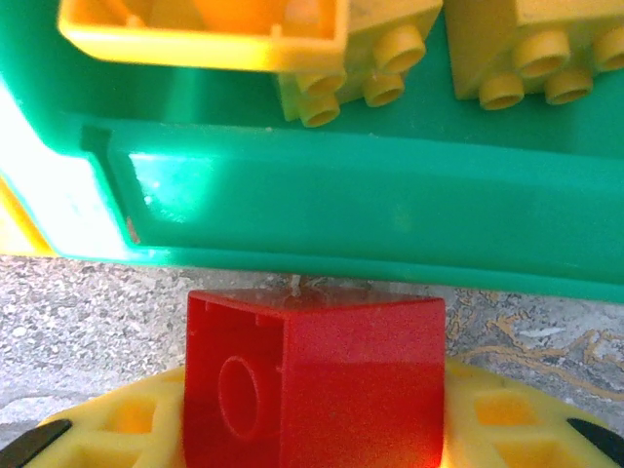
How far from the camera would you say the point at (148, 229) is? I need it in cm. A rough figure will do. 6 cm
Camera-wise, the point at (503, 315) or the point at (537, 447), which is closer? The point at (537, 447)
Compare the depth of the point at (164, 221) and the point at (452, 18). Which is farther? The point at (452, 18)
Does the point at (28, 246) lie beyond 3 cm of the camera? Yes
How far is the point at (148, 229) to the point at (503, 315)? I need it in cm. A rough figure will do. 9 cm
